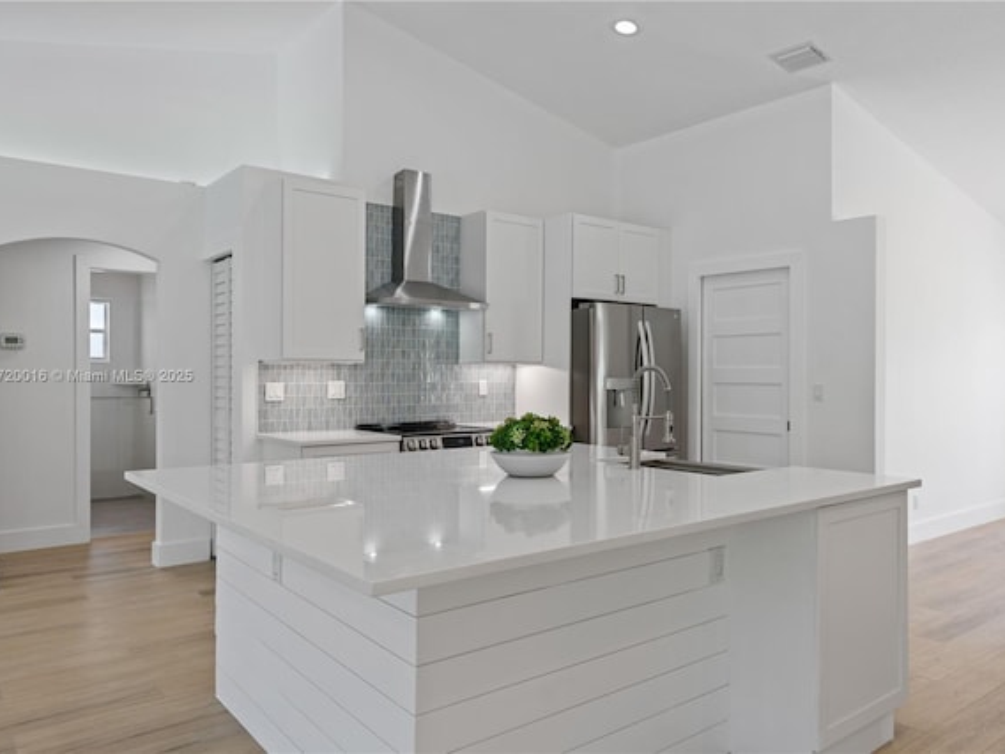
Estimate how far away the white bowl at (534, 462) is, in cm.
267.6
